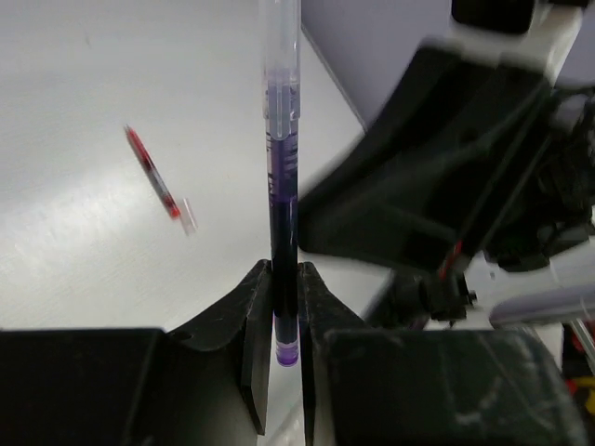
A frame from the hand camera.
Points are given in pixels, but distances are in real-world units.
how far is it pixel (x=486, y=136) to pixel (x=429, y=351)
13.7 cm
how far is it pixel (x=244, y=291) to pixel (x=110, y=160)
36.3 cm
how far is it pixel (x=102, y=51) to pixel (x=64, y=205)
21.2 cm
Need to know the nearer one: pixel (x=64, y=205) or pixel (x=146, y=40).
pixel (x=64, y=205)
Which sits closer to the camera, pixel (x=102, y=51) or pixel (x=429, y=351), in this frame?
pixel (x=429, y=351)
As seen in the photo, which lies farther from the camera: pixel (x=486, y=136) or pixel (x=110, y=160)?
pixel (x=110, y=160)
